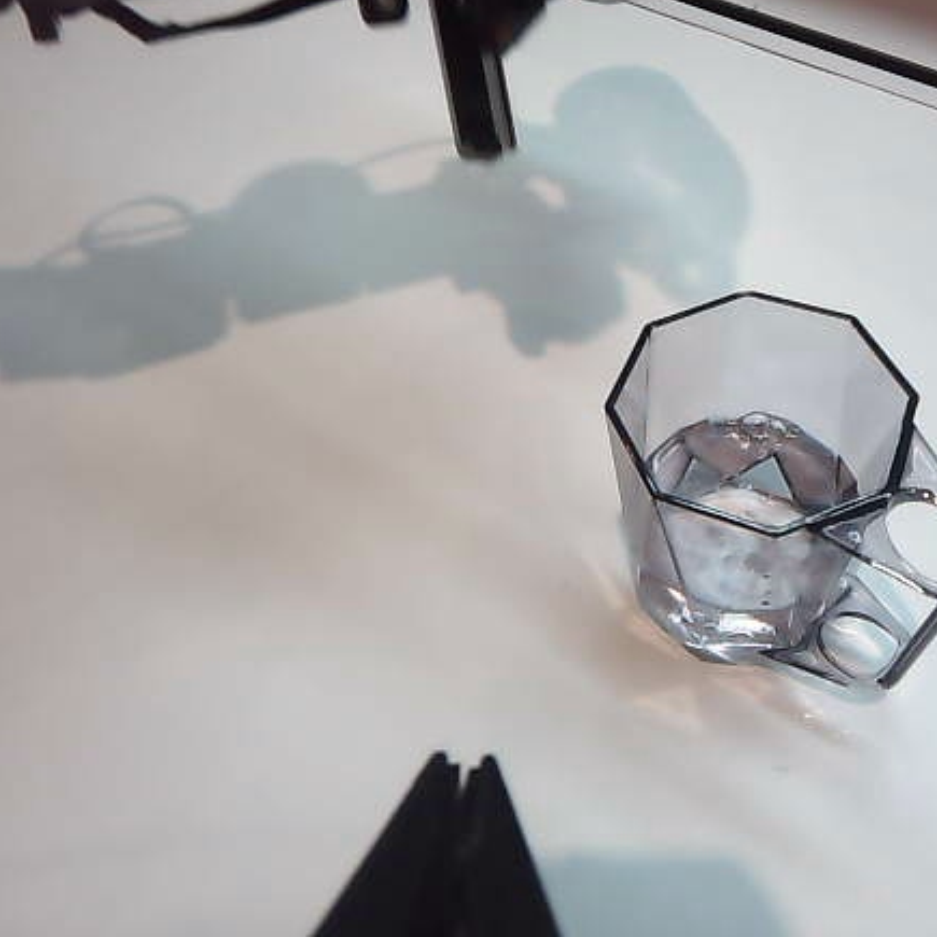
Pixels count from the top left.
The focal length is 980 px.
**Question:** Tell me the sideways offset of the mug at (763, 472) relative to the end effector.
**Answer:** 7.6 centimeters to the right.

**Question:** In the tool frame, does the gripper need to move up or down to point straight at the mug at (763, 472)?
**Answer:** Down.

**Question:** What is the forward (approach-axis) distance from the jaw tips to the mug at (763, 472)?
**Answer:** 22.1 centimeters.

